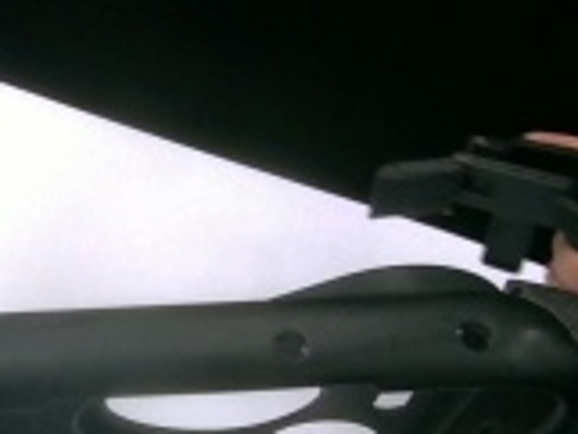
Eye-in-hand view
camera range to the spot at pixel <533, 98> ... 94.1 cm
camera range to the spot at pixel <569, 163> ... 37.9 cm
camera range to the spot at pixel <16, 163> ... 49.4 cm
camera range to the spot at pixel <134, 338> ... 7.8 cm
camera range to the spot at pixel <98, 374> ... 7.7 cm
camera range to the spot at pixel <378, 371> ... 8.2 cm
